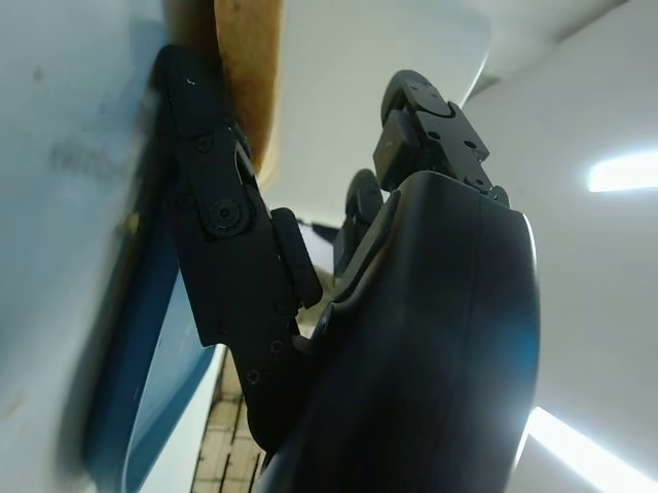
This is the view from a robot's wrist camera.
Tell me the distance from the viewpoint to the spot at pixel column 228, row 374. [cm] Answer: 327.9 cm.
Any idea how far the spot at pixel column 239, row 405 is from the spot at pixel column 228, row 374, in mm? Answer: 325 mm.
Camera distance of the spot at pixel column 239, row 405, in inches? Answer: 126.1 in.
